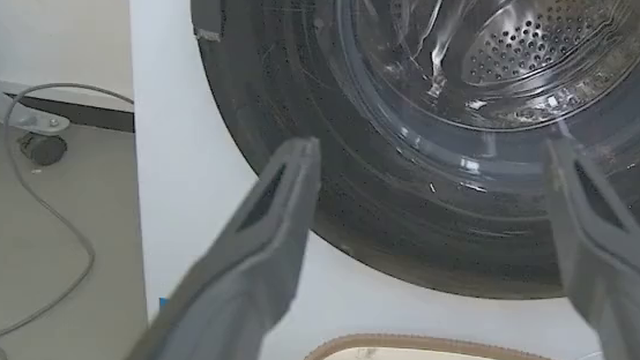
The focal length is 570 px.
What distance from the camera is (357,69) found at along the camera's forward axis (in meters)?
0.49

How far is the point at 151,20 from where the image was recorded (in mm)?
463

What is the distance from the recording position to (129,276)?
33.91 inches

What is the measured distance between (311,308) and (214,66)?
0.913ft

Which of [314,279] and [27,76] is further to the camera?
[27,76]

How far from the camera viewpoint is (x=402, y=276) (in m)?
0.52

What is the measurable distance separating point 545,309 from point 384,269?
183 mm

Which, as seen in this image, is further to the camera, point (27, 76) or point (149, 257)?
point (27, 76)

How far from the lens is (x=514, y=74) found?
0.49m

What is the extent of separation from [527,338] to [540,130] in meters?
0.23

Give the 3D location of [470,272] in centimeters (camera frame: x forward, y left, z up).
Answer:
(50.5, -13.4, -8.5)

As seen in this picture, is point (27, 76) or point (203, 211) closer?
point (203, 211)

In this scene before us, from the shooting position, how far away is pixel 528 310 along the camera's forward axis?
566 millimetres

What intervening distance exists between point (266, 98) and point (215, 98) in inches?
1.54

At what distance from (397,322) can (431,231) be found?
146 millimetres

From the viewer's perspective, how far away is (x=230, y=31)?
1.394 feet

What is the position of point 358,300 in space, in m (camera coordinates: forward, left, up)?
(0.591, -0.040, -0.122)

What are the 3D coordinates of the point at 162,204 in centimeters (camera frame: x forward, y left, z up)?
(56.3, 14.1, -2.2)

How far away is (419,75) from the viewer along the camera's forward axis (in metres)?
0.50

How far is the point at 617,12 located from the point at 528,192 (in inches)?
6.99

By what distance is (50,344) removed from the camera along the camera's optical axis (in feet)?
2.51
